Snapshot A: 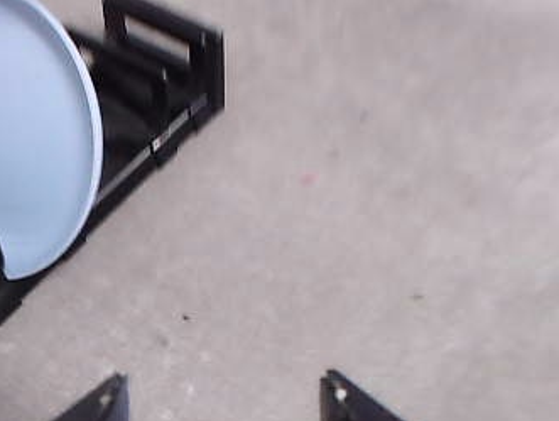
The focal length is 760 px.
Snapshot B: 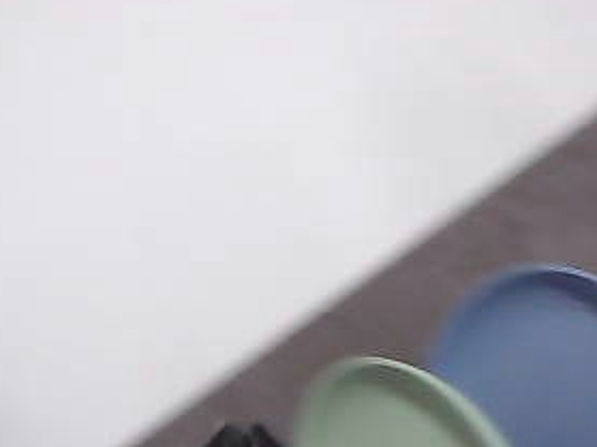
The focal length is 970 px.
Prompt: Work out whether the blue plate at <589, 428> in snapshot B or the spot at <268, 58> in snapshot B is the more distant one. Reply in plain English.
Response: It would be the spot at <268, 58> in snapshot B.

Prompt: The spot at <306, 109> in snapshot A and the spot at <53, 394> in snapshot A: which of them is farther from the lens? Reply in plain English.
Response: The spot at <306, 109> in snapshot A lies farther out.

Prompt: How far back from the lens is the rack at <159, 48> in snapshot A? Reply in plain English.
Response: 63.6 cm from the camera.

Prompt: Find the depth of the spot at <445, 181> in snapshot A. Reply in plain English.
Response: Depth: 62.2 cm.

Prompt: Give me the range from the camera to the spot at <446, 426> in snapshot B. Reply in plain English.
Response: 49.0 cm or so.

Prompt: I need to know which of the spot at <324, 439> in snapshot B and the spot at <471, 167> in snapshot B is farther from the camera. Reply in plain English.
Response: The spot at <471, 167> in snapshot B, by depth.

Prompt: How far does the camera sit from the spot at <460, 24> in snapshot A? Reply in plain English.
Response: Close to 74.8 cm.

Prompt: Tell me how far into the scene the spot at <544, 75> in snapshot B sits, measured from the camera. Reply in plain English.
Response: About 109.4 cm from the camera.

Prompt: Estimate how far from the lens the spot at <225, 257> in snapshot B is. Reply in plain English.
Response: The spot at <225, 257> in snapshot B sits about 87.8 cm away.

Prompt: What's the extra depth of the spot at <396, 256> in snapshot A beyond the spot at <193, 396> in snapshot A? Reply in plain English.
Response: Estimated 8.1 cm.

